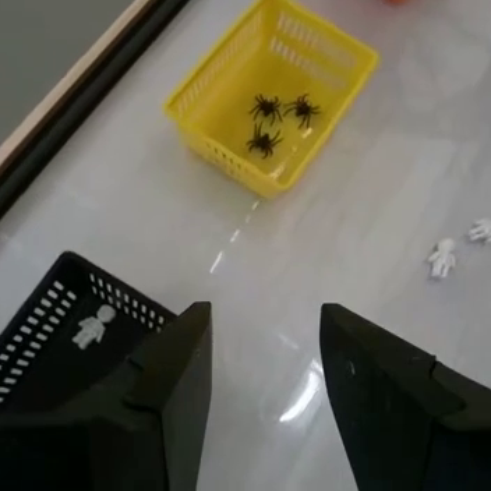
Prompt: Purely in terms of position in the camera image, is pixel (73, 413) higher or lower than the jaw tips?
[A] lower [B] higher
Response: [A] lower

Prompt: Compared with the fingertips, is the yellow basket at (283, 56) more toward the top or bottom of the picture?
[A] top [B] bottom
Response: [A] top

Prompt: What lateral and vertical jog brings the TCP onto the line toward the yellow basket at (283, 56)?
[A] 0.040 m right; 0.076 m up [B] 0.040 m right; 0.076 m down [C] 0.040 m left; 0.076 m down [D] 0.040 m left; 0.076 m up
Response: [A] 0.040 m right; 0.076 m up

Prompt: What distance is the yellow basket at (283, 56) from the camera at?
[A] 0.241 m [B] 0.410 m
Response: [B] 0.410 m

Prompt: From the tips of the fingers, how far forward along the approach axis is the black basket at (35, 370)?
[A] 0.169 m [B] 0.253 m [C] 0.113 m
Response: [A] 0.169 m

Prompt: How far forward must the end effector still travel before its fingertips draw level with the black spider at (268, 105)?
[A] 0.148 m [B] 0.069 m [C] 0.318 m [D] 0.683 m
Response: [C] 0.318 m

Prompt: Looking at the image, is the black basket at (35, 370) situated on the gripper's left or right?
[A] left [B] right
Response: [A] left

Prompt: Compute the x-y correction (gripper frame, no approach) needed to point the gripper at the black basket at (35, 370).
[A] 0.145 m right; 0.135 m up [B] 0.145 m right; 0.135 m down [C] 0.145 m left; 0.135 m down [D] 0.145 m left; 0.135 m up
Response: [C] 0.145 m left; 0.135 m down

